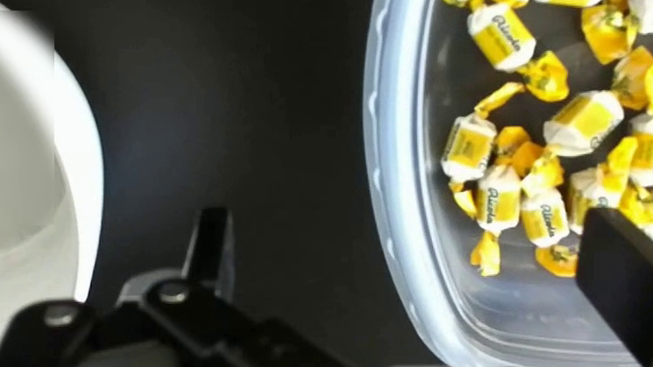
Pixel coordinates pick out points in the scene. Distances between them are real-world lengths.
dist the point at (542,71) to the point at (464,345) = 10.0 centimeters
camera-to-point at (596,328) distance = 25.0 centimeters
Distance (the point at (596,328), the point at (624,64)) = 9.8 centimeters
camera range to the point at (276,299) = 27.1 centimeters
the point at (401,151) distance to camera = 21.7 centimeters
